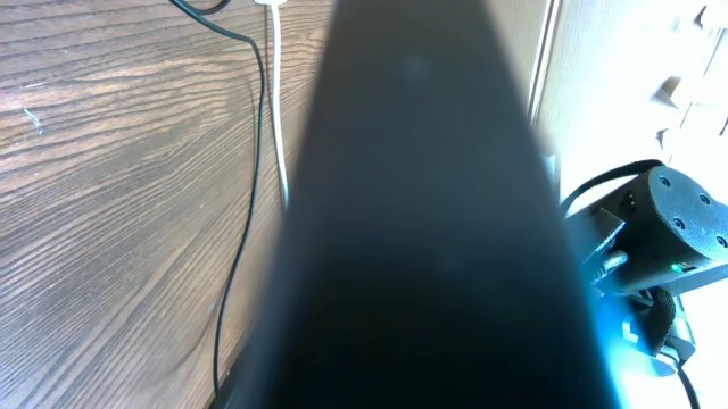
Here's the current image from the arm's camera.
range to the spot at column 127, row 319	296 mm
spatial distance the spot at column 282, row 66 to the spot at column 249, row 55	92 mm
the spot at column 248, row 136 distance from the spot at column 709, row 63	918 mm
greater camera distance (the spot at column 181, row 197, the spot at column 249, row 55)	the spot at column 249, row 55
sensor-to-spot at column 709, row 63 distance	748 mm
